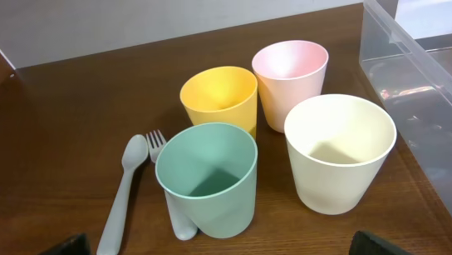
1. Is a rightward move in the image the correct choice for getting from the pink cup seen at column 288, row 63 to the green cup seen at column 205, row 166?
no
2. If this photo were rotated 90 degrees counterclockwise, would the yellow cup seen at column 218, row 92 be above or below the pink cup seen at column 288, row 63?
below
